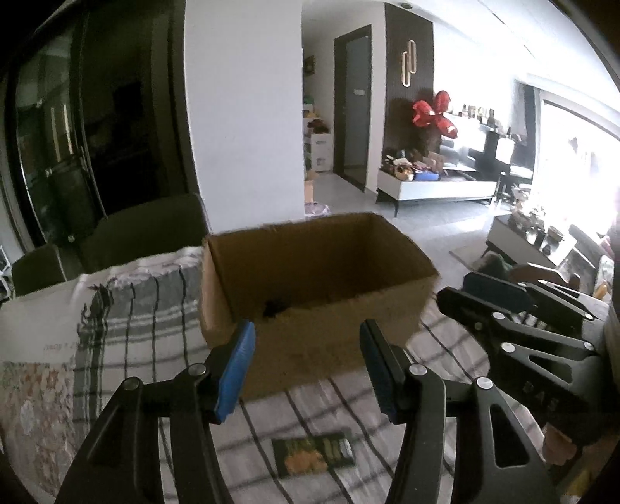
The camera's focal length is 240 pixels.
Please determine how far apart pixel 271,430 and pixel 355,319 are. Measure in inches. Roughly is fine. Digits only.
7

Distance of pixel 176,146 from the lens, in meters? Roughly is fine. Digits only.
1.03

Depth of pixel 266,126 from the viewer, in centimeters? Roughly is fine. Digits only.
107

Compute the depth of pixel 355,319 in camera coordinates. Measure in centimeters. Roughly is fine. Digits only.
20

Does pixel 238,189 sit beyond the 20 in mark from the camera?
Yes

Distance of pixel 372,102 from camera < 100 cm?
No

